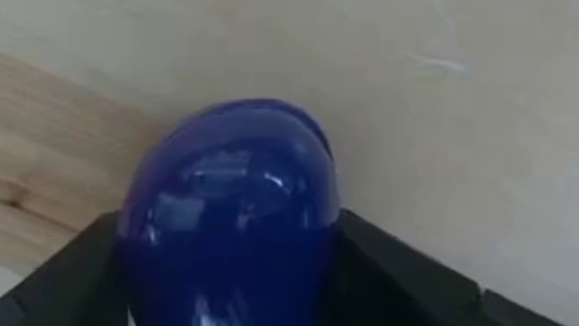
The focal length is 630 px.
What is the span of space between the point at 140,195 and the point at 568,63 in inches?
3.02

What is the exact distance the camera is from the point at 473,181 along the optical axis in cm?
12.2

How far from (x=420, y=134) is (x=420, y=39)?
0.055 ft

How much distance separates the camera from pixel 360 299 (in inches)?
3.51

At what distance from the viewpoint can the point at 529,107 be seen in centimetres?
11.9

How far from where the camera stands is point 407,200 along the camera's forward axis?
0.12 metres

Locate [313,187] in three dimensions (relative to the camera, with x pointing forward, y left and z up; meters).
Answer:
(0.095, -0.003, -0.003)

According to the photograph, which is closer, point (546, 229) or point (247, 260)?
point (247, 260)

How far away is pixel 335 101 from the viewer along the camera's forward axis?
0.12 metres

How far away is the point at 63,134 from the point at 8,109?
1.1 cm

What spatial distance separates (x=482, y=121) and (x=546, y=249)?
2.8 cm

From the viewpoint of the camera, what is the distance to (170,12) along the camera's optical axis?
0.350 feet

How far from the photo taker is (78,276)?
3.00 inches

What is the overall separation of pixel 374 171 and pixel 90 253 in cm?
5.6

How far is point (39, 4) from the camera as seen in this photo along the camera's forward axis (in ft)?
0.34

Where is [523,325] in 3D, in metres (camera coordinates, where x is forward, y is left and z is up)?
(0.072, -0.023, -0.017)

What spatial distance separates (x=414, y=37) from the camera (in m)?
0.11

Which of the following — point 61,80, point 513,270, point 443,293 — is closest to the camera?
point 443,293

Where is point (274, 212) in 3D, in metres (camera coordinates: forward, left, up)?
(0.091, 0.002, -0.007)

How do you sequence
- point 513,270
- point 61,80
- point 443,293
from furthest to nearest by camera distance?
point 513,270
point 61,80
point 443,293

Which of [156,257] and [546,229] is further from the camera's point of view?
[546,229]

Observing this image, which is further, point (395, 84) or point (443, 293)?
point (395, 84)

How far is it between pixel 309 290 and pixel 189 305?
0.02m
